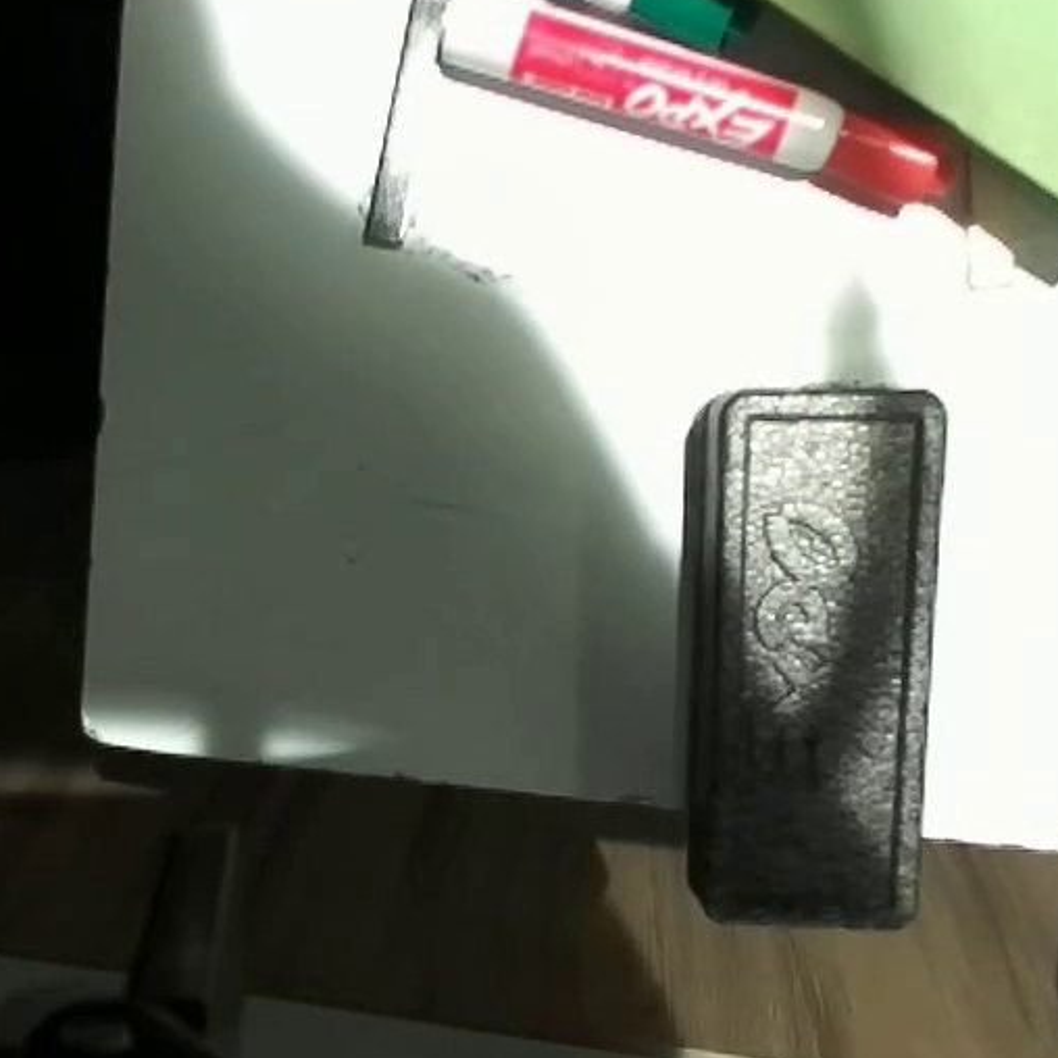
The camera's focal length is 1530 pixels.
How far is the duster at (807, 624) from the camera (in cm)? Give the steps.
Real size ≈ 12.6 cm
Edges: (792, 924), (819, 388)
Size in the image = √((819 − 792)² + (924 − 388)²) = 537 px
Depth = focal length × real size / size in the image = 1530 × 12.6 / 537 = 35.9 cm
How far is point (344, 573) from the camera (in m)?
0.395
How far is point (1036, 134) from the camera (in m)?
0.346
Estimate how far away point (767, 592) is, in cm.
36.1
